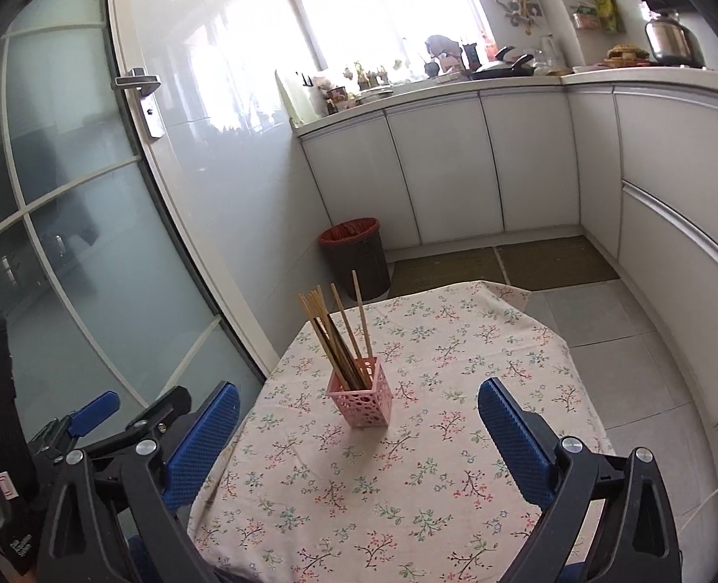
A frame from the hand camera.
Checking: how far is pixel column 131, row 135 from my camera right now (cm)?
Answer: 36.5
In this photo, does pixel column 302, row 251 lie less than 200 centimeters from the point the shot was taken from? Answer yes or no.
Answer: Yes
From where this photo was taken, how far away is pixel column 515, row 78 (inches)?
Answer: 32.7
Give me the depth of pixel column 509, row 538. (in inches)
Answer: 9.1
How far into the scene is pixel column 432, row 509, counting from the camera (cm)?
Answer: 30.5
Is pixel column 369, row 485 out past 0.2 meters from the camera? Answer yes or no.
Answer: Yes
